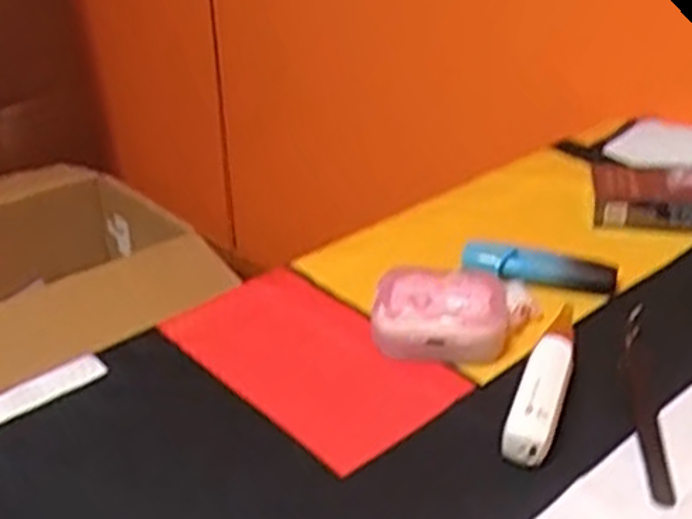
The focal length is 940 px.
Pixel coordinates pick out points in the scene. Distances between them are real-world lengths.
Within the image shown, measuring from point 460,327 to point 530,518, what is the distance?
104mm

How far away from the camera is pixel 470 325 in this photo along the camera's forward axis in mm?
440

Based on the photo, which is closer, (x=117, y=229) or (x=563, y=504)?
(x=563, y=504)

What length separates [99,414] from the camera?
0.448 meters

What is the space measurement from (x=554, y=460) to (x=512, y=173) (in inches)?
11.10

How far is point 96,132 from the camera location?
56.10 inches

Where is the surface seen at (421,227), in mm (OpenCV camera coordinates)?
(46, -20, 578)

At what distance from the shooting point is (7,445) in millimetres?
428

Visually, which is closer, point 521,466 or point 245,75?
point 521,466

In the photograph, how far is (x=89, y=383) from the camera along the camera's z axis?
45.2cm

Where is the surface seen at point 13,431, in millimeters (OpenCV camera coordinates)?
(-151, 78, 431)

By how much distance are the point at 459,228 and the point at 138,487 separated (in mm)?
257

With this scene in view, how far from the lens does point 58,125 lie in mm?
1359

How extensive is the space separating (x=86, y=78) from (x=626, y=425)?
1129 millimetres

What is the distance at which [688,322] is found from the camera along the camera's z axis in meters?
0.472

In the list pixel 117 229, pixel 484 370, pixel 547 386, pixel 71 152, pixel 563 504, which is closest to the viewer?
pixel 563 504

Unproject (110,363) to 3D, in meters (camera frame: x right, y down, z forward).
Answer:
(-0.115, 0.051, 0.462)

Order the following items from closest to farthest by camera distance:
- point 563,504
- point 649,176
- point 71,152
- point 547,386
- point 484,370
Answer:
point 563,504 < point 547,386 < point 484,370 < point 649,176 < point 71,152

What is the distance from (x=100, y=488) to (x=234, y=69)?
79.5 centimetres

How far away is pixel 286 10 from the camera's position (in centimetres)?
116.6

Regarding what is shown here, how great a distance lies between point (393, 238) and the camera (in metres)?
0.563

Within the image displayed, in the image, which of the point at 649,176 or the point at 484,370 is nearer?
the point at 484,370

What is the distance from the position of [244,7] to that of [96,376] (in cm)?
75.4
